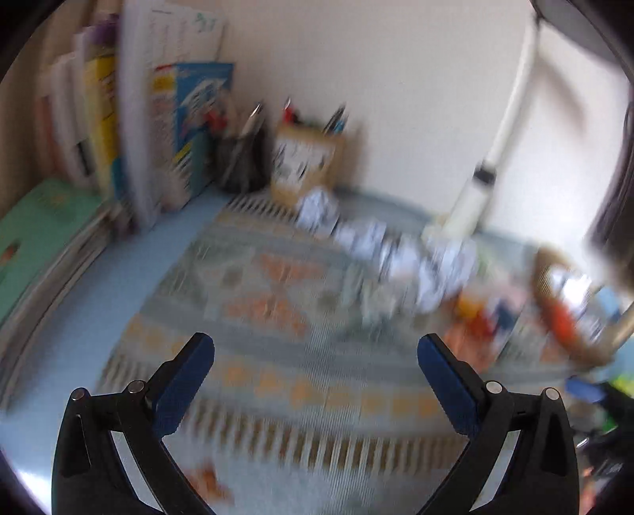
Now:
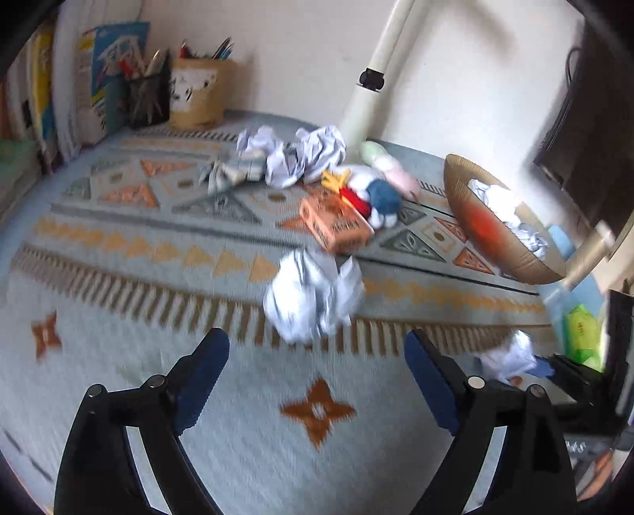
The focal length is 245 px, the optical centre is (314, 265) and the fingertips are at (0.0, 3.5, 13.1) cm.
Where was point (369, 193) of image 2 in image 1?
[497, 314]
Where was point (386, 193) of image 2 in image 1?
[507, 311]
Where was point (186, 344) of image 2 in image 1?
[378, 486]
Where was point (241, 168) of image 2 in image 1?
[398, 297]
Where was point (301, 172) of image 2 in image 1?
[442, 293]
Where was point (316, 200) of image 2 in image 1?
[462, 327]
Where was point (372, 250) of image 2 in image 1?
[492, 366]
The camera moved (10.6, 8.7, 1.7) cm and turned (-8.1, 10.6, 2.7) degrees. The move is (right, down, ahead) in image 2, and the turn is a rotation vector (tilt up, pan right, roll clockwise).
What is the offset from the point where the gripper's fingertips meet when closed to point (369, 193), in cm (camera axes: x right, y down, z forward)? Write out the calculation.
Same point in image 1: (497, 314)
Lens distortion: too large to triangulate
Estimated depth ≈ 22.5 cm
Right of the camera ≈ 5.3 cm
Down from the camera ≈ -7.0 cm
Offset = (right, down, depth) - fingertips = (5.3, -7.0, 22.5) - (0.0, 3.5, 13.1) = (5.3, -10.5, 9.4) cm
Between the fingers? no
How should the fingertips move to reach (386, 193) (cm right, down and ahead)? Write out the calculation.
Same point in image 1: (507, 311)
Lens distortion: too large to triangulate
Estimated depth ≈ 22.5 cm
Right of the camera ≈ 7.0 cm
Down from the camera ≈ -7.0 cm
Offset = (right, down, depth) - fingertips = (7.0, -7.0, 22.5) - (0.0, 3.5, 13.1) = (7.0, -10.5, 9.4) cm
Between the fingers? no
